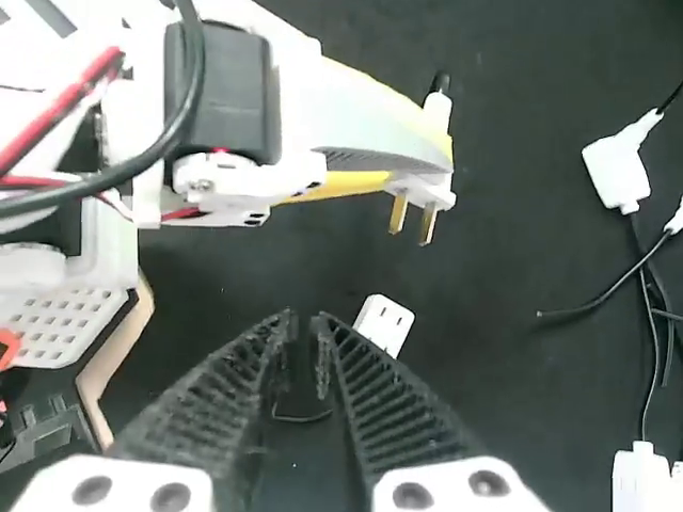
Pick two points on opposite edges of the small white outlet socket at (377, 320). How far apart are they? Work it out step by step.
Real size ≈ 3.6 cm
Edge pixels: (360, 310), (407, 337)
Size in the image = sqrt((407 - 360)^2 + (337 - 310)^2) = 54 px
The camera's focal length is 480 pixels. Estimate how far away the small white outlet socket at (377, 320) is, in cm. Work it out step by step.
Distance = focal length * real size / size in the image = 480 * 3.6 / 54 = 32.0 cm
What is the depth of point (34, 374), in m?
0.283
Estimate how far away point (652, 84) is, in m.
0.384
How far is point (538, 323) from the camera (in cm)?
33.2
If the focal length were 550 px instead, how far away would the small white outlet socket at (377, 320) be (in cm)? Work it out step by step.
Distance = focal length * real size / size in the image = 550 * 3.6 / 54 = 36.7 cm
